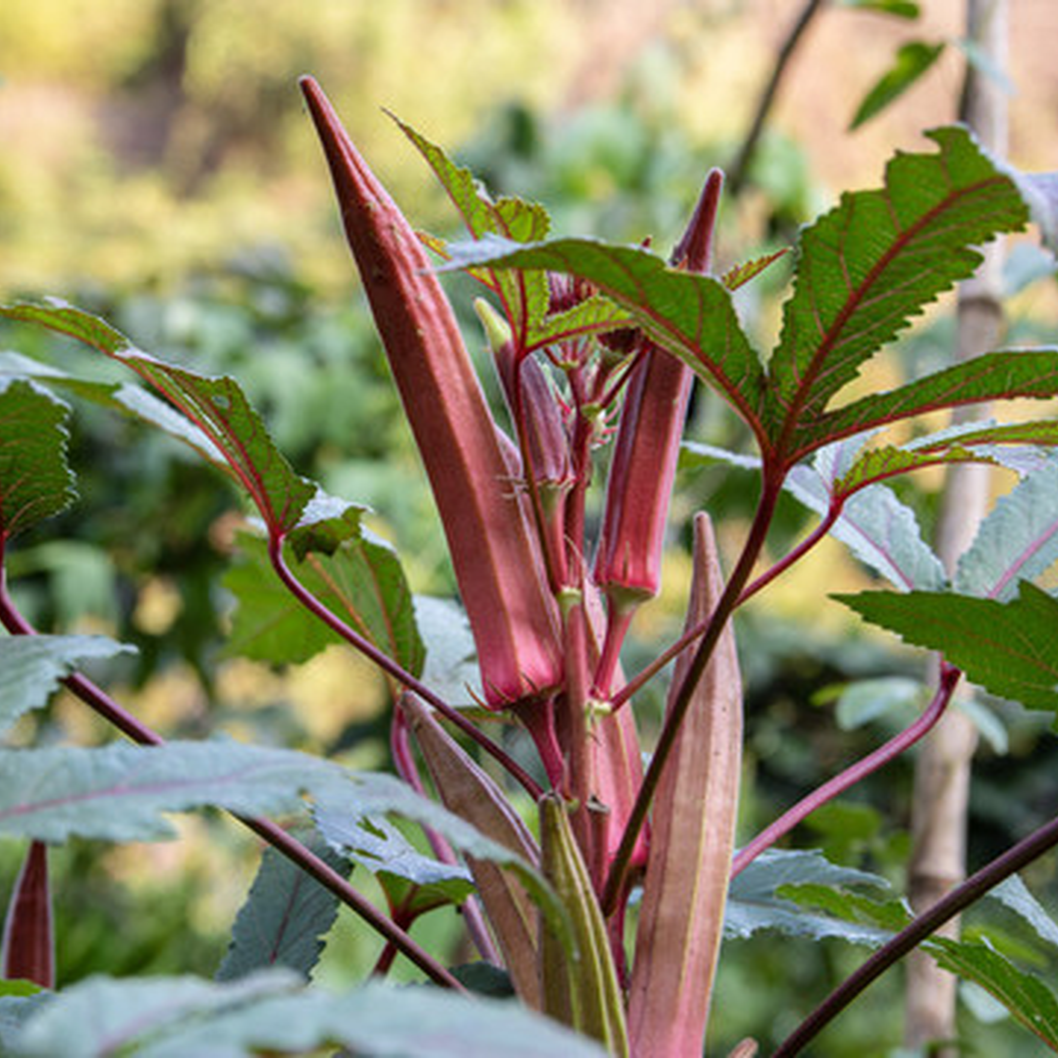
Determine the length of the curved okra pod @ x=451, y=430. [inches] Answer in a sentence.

The physical length of the curved okra pod @ x=451, y=430 comes to roughly 6.0 inches.

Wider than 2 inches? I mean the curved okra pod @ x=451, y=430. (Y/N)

N

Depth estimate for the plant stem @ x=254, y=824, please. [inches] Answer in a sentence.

Judging by eye, the plant stem @ x=254, y=824 is 20.4 inches from the camera.

